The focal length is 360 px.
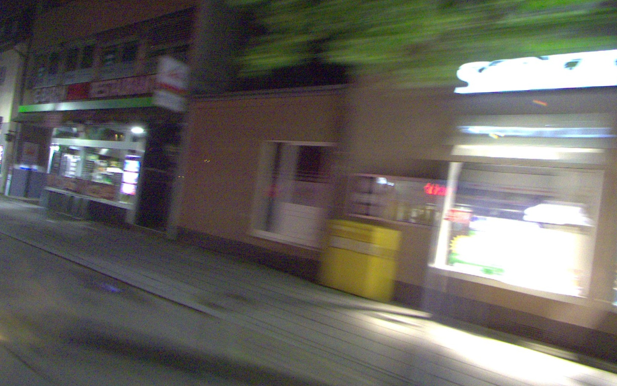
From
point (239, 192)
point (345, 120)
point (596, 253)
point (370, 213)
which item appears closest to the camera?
point (596, 253)

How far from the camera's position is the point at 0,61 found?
18.5 meters

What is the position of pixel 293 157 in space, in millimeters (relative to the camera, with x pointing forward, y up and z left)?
(8240, 776, 336)

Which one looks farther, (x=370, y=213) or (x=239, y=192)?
(x=239, y=192)

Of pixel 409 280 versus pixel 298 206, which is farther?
pixel 298 206

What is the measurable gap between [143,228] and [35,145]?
34.9 feet

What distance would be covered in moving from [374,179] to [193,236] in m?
5.28

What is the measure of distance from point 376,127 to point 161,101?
5.79 metres

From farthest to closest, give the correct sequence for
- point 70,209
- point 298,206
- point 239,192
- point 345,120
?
point 70,209 > point 239,192 > point 298,206 > point 345,120

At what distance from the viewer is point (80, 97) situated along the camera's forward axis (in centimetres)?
1343

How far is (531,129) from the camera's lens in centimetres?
535

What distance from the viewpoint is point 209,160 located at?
31.4ft

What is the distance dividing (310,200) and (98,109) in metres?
9.34

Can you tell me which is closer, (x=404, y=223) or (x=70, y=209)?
(x=404, y=223)

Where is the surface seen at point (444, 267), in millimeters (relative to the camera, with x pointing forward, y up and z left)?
(2617, -518, -981)

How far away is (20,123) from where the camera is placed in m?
16.5

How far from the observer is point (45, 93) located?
50.0 feet

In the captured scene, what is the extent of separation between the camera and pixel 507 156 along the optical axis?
18.1 feet

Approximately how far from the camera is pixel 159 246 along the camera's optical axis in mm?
8574

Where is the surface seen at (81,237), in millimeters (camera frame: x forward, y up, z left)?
(8268, -989, 5208)

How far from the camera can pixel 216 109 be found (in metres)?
9.65

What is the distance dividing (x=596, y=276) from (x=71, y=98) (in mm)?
16379

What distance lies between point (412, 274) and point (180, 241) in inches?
250
